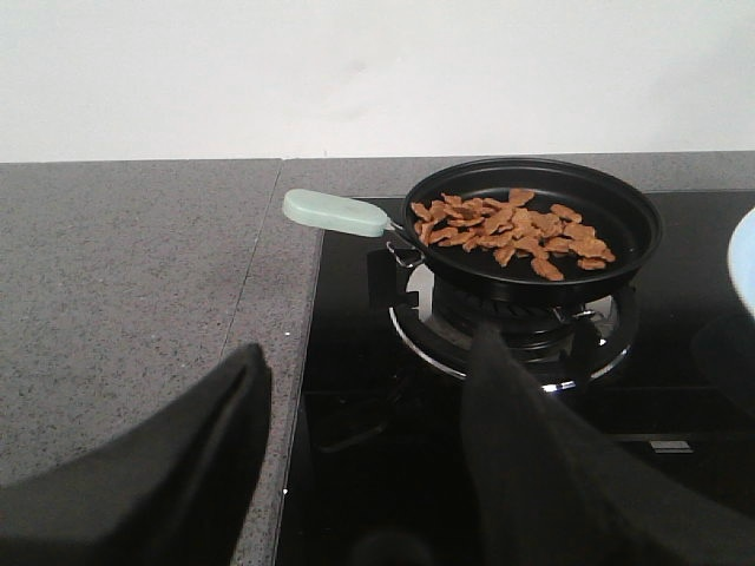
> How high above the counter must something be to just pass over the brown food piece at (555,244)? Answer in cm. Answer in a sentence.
It reaches 7.7 cm.
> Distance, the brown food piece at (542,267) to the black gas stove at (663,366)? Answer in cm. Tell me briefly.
Best guess: 11.1 cm.
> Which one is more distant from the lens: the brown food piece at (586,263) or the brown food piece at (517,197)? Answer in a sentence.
The brown food piece at (517,197) is the farther one.
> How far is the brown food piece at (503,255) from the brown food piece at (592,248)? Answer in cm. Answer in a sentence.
That's roughly 5.6 cm.
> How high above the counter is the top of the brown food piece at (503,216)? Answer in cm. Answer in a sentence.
Its top is 8.3 cm up.
